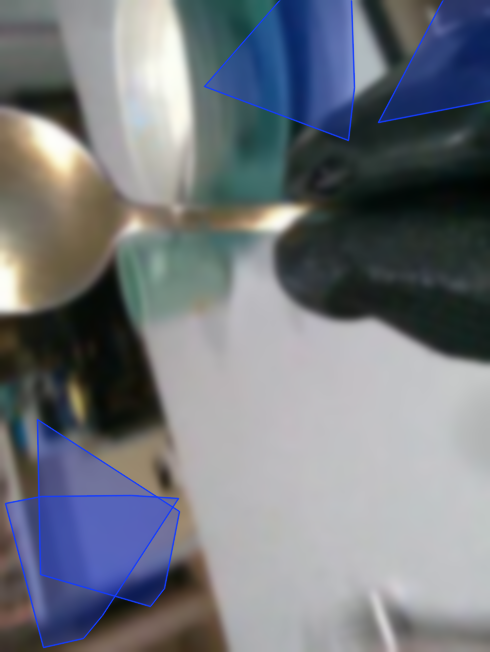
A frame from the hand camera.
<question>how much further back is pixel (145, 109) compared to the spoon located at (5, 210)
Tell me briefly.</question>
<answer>About 0.295 m further away.</answer>
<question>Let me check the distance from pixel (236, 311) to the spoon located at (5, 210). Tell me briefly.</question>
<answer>About 0.381 m apart.</answer>
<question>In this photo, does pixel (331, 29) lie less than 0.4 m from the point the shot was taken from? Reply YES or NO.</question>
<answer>YES</answer>
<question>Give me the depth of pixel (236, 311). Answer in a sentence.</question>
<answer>I'd estimate 0.503 m.</answer>
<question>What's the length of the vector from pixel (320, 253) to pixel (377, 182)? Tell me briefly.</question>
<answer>Looks like 0.013 m.</answer>
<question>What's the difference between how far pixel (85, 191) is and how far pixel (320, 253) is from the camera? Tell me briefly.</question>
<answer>0.050 m farther.</answer>
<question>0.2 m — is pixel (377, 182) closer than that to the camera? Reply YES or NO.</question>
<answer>YES</answer>
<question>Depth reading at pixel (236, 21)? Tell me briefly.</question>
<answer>About 0.343 m from the camera.</answer>
